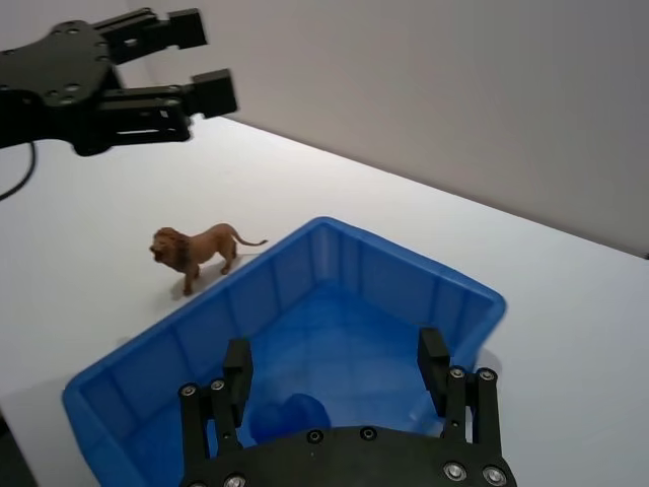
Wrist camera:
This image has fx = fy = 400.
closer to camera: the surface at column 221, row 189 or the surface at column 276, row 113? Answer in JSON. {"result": "surface at column 221, row 189"}
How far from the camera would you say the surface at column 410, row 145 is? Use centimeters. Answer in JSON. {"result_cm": 54.3}
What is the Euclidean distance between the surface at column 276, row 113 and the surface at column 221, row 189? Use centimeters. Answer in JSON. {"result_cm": 20.3}
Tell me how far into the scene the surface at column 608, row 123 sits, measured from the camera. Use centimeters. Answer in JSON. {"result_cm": 37.9}
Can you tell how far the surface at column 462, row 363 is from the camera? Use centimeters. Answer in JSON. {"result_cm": 23.8}
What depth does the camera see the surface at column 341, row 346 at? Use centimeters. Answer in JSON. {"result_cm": 33.5}
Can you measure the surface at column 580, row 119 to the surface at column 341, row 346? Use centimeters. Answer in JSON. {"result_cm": 32.4}
